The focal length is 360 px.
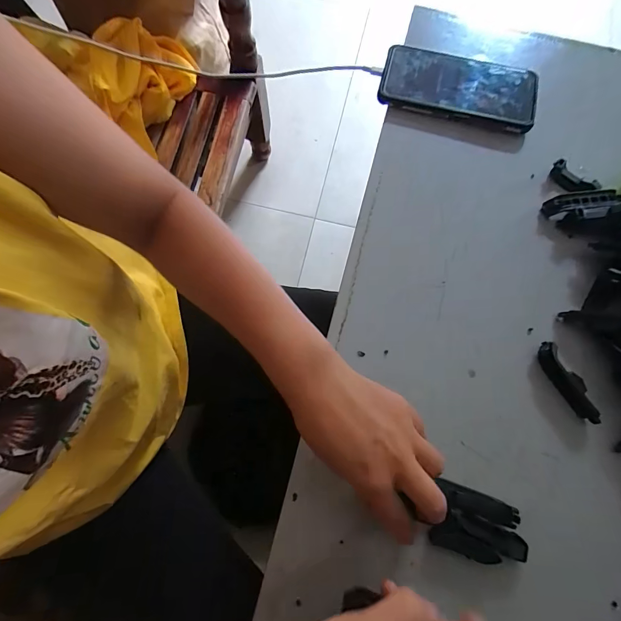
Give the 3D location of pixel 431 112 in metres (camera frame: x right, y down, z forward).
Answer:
(0.133, -0.217, 0.396)

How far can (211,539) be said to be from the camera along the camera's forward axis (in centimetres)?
50.6

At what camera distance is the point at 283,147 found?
114.0cm

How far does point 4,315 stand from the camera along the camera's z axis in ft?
0.592

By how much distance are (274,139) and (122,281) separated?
0.970 m

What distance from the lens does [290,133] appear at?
1.106 m

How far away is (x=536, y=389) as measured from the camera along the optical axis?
0.324 meters

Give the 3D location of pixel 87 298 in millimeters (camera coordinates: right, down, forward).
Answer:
(-159, -9, 259)

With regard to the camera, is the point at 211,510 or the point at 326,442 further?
the point at 211,510

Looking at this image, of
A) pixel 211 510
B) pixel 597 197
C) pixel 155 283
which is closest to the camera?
pixel 597 197

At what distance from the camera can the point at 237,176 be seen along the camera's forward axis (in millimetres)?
1081

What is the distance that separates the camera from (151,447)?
0.418 meters

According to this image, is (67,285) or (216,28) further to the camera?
(216,28)

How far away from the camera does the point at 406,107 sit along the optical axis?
396 millimetres

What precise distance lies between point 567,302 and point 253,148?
2.963 feet

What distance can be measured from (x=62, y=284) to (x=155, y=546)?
43.1 centimetres

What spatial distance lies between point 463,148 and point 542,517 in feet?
1.166

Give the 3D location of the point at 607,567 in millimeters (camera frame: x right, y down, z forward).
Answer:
(235, 203, 284)

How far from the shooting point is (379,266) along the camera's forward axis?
0.351 m

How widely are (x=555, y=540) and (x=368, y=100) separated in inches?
44.58

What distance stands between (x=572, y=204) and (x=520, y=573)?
335 millimetres

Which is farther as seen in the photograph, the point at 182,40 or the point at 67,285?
the point at 182,40

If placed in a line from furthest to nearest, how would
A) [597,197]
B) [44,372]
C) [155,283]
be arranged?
[155,283]
[597,197]
[44,372]
